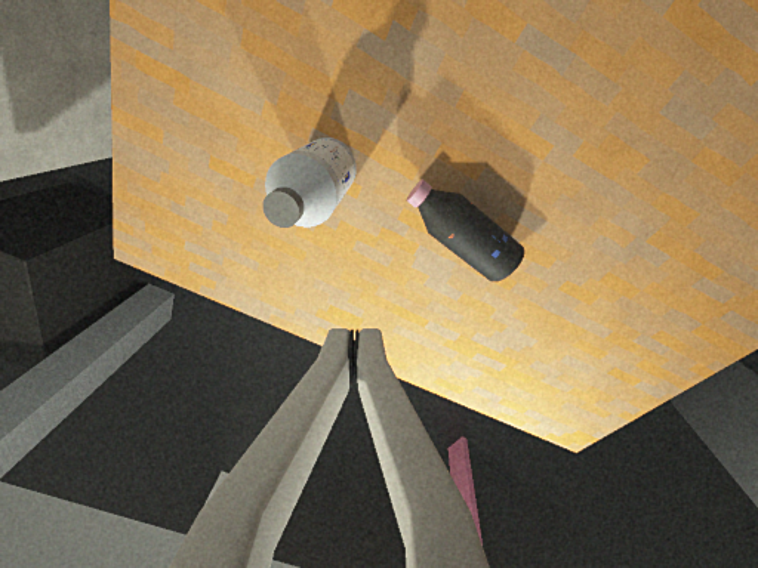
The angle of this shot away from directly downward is 33°.
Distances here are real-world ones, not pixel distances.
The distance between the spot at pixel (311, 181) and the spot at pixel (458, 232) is 6.9in.
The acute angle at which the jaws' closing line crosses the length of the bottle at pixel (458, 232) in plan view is 36°.
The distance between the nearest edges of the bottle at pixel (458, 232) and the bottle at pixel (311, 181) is 2.7in.
